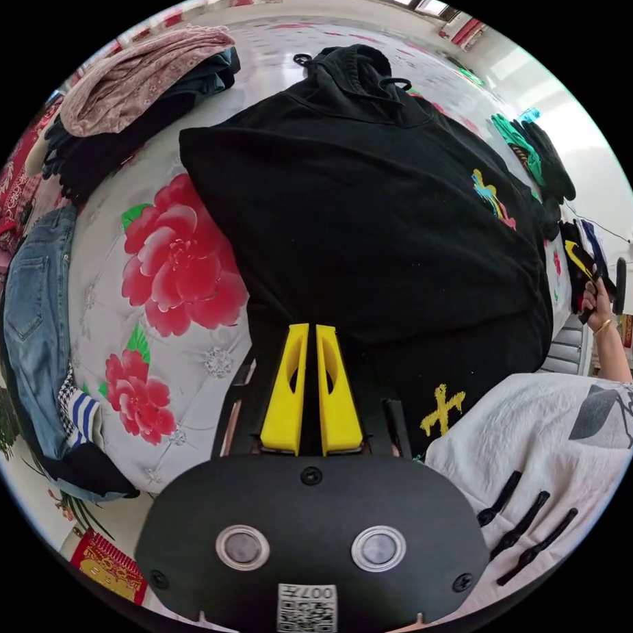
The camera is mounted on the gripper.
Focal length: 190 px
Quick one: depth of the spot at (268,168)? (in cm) That's 16.6 cm.
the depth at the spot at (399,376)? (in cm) It's roughly 18.5 cm from the lens.
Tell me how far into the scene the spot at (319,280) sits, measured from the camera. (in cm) Depth: 17.9 cm.
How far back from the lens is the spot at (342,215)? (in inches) Maybe 6.8 in.
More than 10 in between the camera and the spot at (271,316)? no
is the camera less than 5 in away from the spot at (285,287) no
